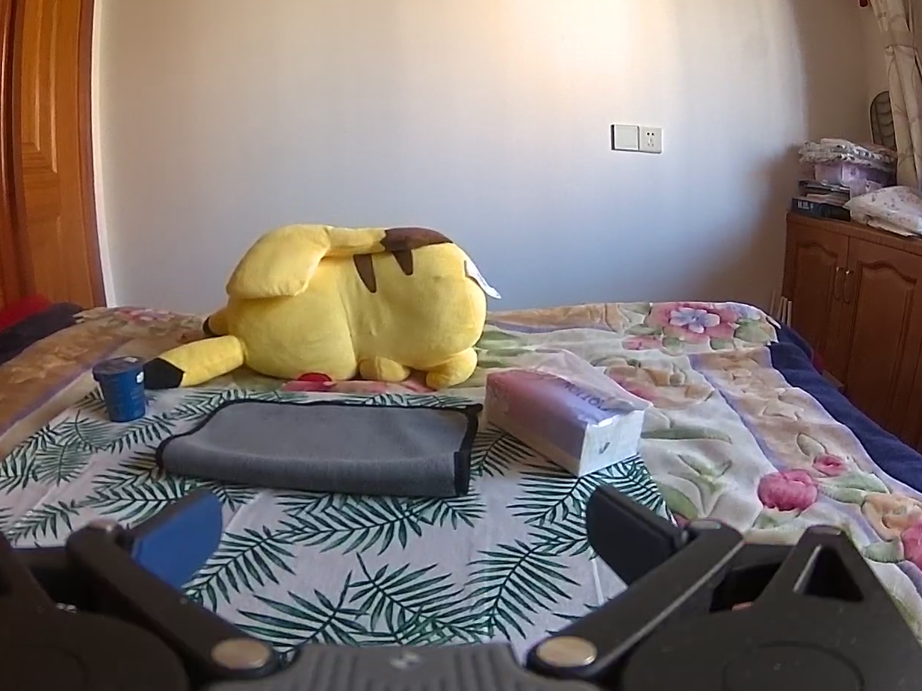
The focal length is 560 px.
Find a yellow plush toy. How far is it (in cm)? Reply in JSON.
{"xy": [376, 305], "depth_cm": 73.7}
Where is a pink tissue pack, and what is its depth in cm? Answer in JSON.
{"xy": [580, 419], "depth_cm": 45.8}
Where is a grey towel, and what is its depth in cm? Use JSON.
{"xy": [314, 446], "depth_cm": 51.0}
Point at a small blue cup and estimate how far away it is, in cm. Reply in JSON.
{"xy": [119, 375], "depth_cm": 56.3}
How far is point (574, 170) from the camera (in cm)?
154.9
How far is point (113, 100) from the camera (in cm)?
163.7
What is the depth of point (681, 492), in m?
0.46
